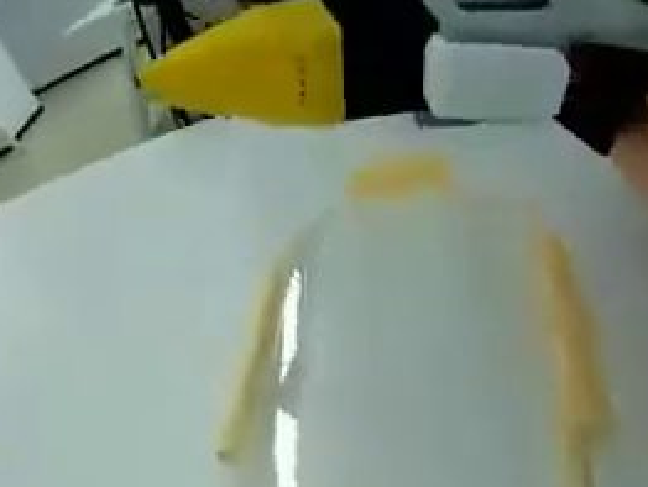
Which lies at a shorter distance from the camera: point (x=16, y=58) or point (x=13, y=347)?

Point (x=13, y=347)

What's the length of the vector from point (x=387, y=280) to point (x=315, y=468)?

0.103 m

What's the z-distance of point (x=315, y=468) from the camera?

0.194 m

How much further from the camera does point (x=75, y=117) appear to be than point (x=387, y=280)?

2.959 m

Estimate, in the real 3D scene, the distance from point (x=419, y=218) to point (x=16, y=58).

4.883 m

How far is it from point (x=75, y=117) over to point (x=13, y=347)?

3.389 m

